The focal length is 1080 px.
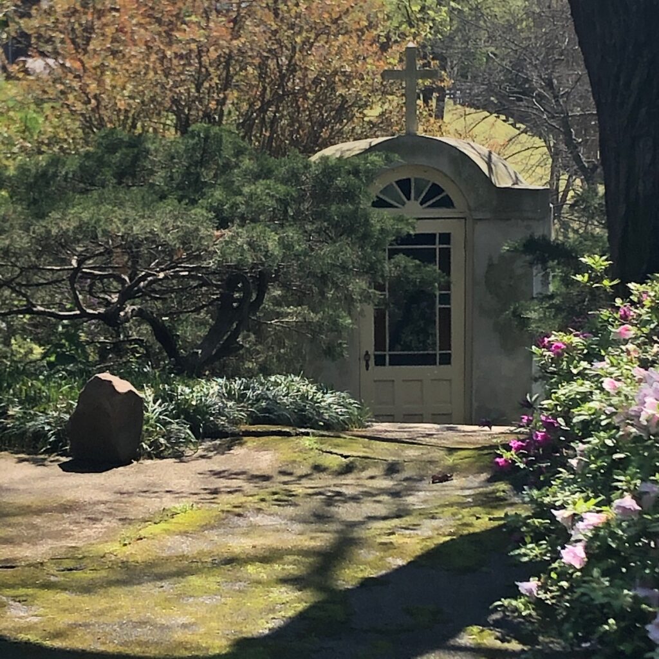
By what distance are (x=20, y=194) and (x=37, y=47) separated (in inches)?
278

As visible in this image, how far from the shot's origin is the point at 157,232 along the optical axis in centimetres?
787

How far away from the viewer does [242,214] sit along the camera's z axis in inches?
344

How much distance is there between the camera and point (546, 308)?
970cm

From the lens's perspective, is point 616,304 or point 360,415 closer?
point 616,304

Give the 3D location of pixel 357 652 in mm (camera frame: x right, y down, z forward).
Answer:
(100, 1152, 3852)

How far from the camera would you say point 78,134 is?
1512 centimetres

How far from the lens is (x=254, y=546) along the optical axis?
17.4 feet

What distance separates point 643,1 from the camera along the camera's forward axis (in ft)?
21.1

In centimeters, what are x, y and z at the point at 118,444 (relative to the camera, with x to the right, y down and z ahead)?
(-149, 81, 760)

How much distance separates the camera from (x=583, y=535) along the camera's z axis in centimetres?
340

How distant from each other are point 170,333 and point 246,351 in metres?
1.22

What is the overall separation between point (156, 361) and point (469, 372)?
3.78m

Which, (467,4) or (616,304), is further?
(467,4)

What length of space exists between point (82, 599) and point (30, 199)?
510 centimetres

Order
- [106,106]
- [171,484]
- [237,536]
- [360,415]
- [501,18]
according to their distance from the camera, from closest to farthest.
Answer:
[237,536], [171,484], [360,415], [106,106], [501,18]

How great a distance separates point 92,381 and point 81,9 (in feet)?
29.5

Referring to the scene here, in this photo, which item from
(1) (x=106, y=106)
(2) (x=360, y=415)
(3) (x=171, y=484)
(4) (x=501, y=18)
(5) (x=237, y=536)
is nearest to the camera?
(5) (x=237, y=536)

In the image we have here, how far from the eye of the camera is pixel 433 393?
492 inches

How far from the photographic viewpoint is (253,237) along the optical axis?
8148 millimetres

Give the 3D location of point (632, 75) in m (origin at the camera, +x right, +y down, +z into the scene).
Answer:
(1.82, -1.53, 6.52)

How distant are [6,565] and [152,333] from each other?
6.09m
